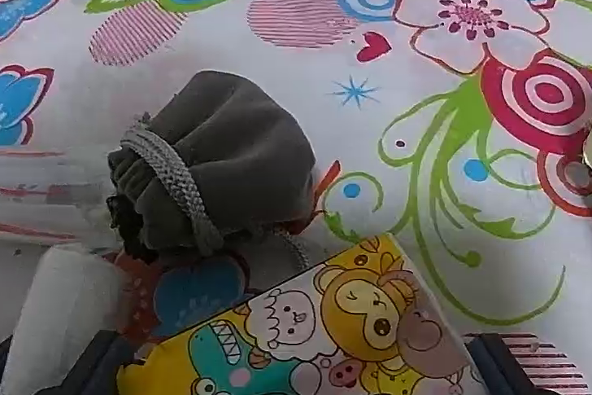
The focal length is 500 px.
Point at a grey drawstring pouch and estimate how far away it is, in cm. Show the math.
Location: (223, 161)
Edges: (109, 200), (299, 126)
Size in pixels = sqrt((299 - 109)^2 + (200 - 126)^2) = 204 px
True size: about 5.7 cm
Distance from the camera = focal length * true size / size in pixels = 500 * 5.7 / 204 = 14.0 cm
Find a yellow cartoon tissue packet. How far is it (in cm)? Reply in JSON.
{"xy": [341, 375], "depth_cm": 10.0}
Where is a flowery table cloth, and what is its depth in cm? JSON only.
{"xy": [445, 7], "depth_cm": 20.5}
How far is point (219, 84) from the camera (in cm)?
14.9
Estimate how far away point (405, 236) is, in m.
0.15
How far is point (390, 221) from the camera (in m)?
0.15
